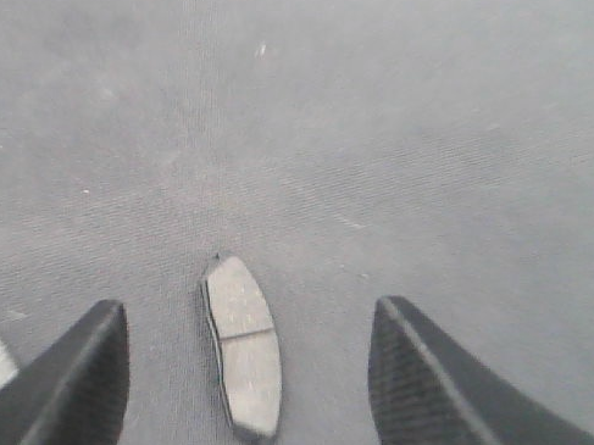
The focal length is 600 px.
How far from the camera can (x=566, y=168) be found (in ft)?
1.487

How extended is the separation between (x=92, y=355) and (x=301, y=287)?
27.8 cm

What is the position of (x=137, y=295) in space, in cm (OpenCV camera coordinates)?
(-9.3, 4.3, 34.9)

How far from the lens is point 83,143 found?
384 mm

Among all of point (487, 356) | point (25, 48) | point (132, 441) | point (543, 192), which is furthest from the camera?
point (543, 192)

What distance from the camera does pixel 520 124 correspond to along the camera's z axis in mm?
463

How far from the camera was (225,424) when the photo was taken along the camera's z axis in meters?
0.331

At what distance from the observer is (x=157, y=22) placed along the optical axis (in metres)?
0.439

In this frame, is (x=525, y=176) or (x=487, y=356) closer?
(x=487, y=356)

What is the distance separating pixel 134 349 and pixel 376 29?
308 millimetres

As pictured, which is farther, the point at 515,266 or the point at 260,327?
the point at 515,266

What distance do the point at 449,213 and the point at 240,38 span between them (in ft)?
0.655

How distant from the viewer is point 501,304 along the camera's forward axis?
396 mm

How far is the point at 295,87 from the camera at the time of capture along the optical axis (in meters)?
0.438

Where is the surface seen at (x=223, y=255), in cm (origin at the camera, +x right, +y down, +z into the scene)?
(-4.5, 2.0, 36.9)

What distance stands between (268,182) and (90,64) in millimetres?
153

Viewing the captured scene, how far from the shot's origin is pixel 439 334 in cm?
10.5

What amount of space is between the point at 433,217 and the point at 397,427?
316 mm

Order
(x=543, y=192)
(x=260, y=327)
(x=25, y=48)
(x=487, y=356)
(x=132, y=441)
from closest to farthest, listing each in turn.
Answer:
(x=132, y=441) → (x=260, y=327) → (x=487, y=356) → (x=25, y=48) → (x=543, y=192)

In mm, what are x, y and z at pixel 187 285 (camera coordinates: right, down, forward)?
(-66, 38, 358)

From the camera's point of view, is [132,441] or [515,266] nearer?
[132,441]

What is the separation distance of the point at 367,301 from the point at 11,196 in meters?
0.228

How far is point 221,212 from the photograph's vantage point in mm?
383
